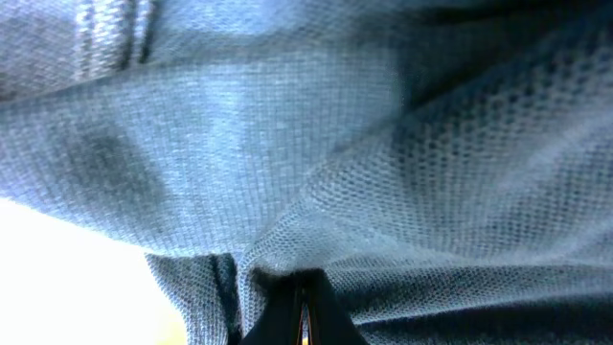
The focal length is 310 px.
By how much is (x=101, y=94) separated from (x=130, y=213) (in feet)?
0.097

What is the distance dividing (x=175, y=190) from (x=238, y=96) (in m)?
0.030

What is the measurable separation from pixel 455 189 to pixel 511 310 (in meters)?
0.070

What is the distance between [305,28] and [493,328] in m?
0.117

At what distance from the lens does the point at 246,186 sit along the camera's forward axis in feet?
0.252

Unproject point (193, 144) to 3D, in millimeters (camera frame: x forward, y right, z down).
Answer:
(74, -27, -7)

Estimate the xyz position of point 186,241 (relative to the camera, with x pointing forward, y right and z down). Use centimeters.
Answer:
(8.2, -3.2, 1.8)

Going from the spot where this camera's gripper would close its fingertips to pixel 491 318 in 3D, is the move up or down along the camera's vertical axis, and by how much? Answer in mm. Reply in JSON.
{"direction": "down", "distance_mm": 18}

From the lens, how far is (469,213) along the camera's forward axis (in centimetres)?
7.6

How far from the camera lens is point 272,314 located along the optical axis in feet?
0.214

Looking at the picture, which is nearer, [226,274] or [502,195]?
[502,195]

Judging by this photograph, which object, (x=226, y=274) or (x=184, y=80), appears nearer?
(x=184, y=80)

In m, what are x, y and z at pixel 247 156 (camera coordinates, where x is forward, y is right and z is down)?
(0.075, -0.014, -0.004)

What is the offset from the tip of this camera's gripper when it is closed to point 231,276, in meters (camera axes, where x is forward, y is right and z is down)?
(0.002, -0.023, -0.001)

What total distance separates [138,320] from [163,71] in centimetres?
10.6

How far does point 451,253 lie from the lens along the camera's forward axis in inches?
3.28

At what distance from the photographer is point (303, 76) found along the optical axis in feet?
0.218

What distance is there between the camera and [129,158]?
0.246 feet

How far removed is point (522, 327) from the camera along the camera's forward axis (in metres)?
0.108

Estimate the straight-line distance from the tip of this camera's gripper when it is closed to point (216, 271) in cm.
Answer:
2.7

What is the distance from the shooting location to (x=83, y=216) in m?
0.077

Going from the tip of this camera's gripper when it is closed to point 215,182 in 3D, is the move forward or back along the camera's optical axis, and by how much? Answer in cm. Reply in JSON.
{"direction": "back", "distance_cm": 1.8}

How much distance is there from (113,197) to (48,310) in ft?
0.275

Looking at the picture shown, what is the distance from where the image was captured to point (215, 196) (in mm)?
78
